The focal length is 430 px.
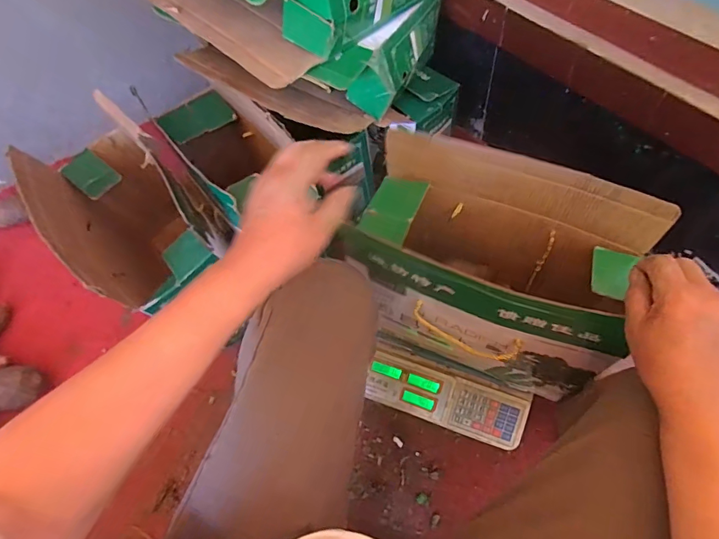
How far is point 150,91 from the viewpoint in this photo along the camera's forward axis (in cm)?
115.4

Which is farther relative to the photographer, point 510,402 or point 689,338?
point 510,402

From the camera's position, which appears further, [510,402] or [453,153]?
[510,402]

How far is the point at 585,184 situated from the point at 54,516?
539mm

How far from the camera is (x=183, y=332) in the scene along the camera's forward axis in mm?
305

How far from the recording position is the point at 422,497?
0.72m

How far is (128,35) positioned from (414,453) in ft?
3.66

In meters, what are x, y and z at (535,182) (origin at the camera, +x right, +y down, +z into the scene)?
(0.216, -0.106, 0.513)

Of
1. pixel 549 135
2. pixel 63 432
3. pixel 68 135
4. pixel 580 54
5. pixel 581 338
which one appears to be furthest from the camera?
pixel 68 135

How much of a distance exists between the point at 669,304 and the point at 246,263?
31.3 centimetres

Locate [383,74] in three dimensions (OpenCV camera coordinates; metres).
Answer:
(0.038, -0.292, 0.648)

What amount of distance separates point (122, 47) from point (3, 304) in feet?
2.07

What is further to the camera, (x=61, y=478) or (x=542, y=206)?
(x=542, y=206)

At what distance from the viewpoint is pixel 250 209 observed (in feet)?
1.14

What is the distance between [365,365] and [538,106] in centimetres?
68.7

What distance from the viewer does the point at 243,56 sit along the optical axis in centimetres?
62.7

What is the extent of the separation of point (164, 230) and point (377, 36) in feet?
1.93

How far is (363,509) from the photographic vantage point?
2.397 ft

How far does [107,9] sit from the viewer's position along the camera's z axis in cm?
99.4

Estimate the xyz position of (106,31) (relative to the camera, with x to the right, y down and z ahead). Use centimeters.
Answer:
(-56.6, -53.9, 102.1)

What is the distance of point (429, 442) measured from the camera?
754 millimetres

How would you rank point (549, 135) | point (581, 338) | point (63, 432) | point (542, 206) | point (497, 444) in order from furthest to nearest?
point (549, 135) > point (497, 444) > point (542, 206) > point (581, 338) > point (63, 432)

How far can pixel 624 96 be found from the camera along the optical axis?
634 mm
